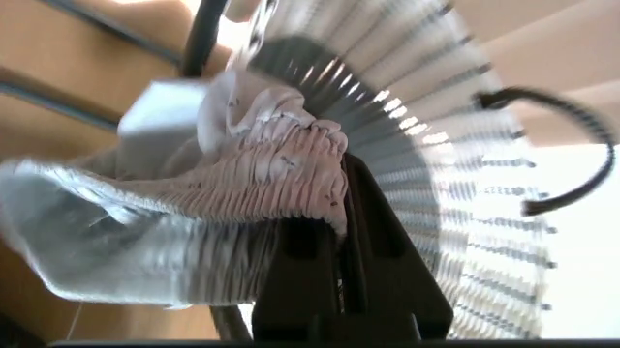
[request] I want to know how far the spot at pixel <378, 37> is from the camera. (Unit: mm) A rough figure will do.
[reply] 392 mm.
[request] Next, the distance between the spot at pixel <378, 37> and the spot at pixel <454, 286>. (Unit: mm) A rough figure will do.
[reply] 361 mm.
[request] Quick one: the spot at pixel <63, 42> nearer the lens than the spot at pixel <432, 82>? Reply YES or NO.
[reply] NO.
